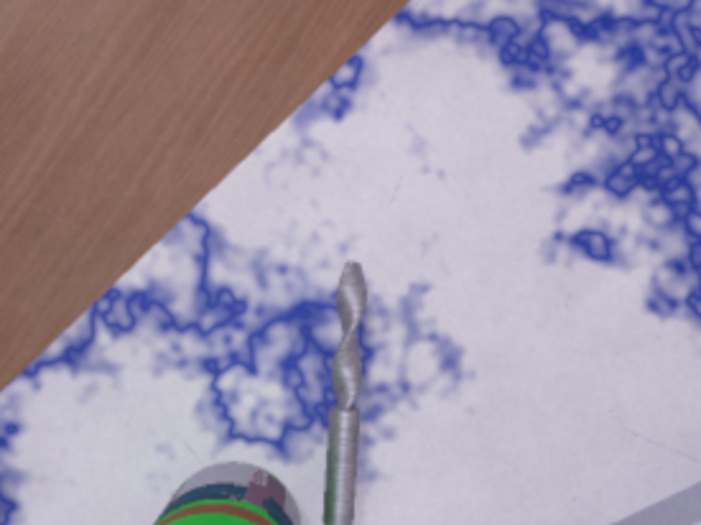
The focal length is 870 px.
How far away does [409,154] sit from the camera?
0.347 meters

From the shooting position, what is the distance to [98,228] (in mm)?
337

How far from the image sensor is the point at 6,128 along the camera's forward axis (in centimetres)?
33.7

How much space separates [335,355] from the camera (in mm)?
339

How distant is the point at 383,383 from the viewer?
1.115 ft

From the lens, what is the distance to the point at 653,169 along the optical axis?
0.353 meters

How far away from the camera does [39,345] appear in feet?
1.090

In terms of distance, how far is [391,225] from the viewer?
1.130 ft
